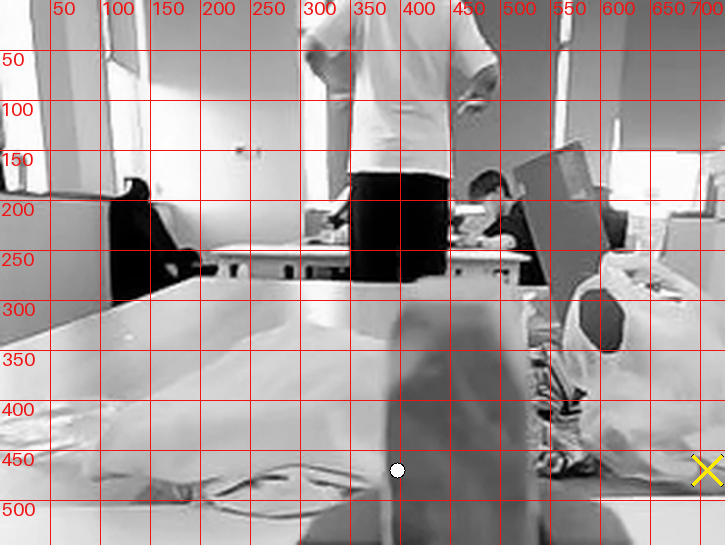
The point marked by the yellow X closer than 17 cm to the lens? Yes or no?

no

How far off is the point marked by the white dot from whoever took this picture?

approximately 6.4 cm

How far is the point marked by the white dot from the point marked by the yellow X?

approximately 35.1 cm

